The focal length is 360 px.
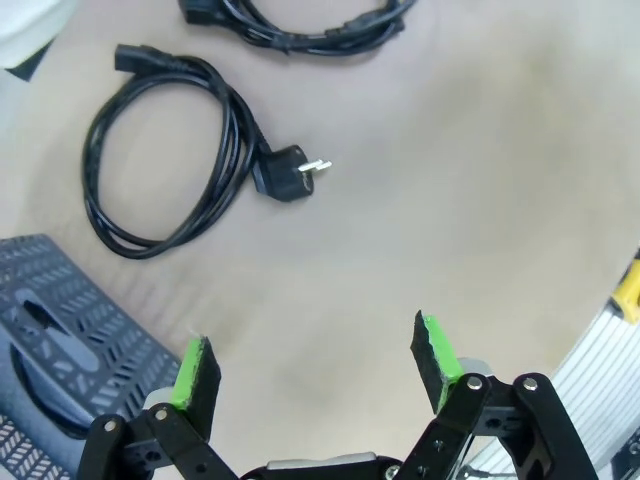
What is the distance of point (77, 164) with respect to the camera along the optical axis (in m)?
0.26

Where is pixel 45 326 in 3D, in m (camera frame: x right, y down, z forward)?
(-0.190, 0.055, 0.193)

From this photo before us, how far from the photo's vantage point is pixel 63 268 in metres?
0.26

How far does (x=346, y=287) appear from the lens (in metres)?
0.28

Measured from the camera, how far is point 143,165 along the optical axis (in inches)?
10.35

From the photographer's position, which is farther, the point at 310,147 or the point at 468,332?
the point at 468,332

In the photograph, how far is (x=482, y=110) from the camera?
26.1 cm

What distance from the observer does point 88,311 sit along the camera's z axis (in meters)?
0.25

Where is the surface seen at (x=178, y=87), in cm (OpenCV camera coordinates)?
(-11.3, -12.5, 25.2)

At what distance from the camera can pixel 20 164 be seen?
0.26 meters

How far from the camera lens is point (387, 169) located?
0.27 m

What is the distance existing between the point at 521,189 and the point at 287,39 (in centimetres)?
22.2

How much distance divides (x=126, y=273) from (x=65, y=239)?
0.07 metres

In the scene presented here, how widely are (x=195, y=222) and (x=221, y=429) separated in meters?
0.20

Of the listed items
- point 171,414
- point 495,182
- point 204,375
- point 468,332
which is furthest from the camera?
point 468,332

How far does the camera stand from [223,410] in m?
0.31

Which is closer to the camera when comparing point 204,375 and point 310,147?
point 204,375

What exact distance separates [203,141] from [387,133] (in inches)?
5.55

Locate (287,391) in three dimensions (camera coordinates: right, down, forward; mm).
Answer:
(-31, 129, 303)

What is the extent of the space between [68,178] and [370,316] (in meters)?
0.29

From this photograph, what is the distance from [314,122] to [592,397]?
2.171ft

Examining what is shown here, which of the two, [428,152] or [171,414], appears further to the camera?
[428,152]

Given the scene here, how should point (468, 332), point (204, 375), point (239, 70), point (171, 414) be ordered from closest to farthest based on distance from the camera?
point (171, 414) → point (204, 375) → point (239, 70) → point (468, 332)
